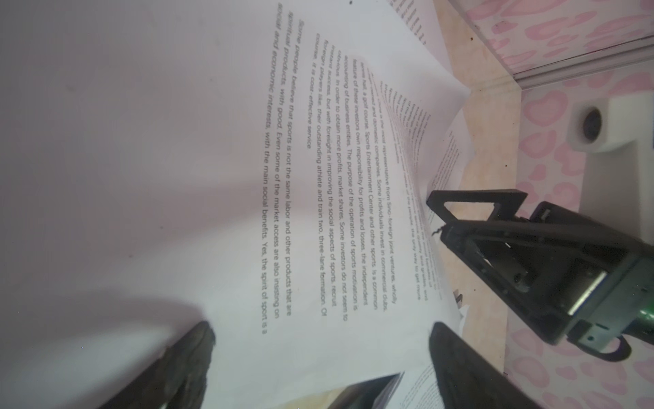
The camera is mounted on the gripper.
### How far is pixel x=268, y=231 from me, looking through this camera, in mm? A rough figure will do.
111 millimetres.

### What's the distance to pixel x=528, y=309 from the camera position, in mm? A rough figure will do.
134 millimetres.

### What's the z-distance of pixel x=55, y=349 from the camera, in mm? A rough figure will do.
70 millimetres.

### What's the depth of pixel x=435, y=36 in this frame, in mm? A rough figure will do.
220 millimetres.

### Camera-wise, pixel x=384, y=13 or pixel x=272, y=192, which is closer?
Pixel x=272, y=192.

